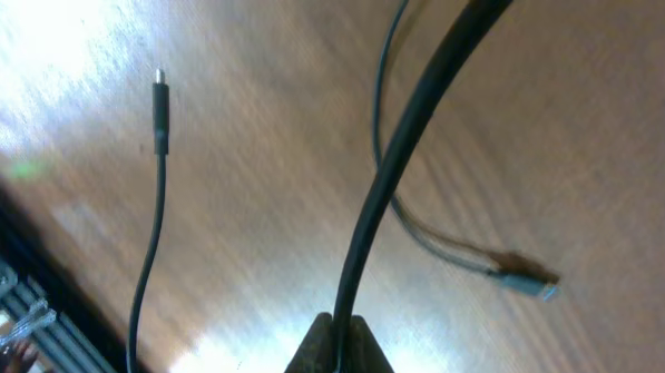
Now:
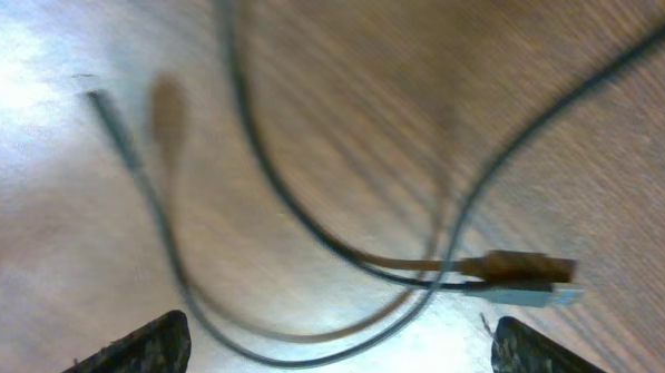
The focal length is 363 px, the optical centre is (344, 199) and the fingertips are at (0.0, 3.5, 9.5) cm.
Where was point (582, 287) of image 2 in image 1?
[558, 290]
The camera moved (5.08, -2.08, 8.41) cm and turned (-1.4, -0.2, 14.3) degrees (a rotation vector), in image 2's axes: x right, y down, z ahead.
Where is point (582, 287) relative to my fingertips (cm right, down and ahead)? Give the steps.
In image 1: (558, 290)
Lens distortion: small
With the camera's turn undone = (558, 290) rotated by (1.4, 0.2, -14.3) degrees = (574, 225)
Disparity in y = 225 − 287 = -62 px
Pixels from centre = 225 − 199 = 26 px
Depth = (focal length × move down − pixels from centre × move ahead) / disparity = (363 × (-2.08) − 26 × 8.41) / (-62) = (-755.04 − 218.66) / (-62) = -973.7 / (-62) = 15.7 cm
Right of the camera = (x − centre x) × depth / focal length = (582 − 344) × 15.7 / 363 = 10.3 cm
Down from the camera = (y − centre y) × depth / focal length = (287 − 199) × 15.7 / 363 = 3.8 cm
Offset = (right, down, depth) − fingertips = (10.3, 3.8, 15.7) − (0.0, 3.5, 9.5) = (10.3, 0.3, 6.2) cm
Between the fingers? no
